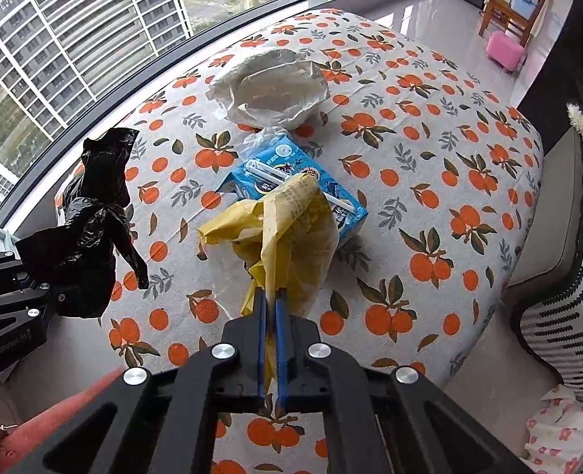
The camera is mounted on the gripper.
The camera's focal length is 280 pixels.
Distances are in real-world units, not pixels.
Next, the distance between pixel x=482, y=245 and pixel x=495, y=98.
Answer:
approx. 29.2 centimetres
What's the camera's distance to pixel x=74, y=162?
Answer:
approx. 90.4 centimetres
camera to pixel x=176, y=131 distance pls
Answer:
approx. 31.3 centimetres
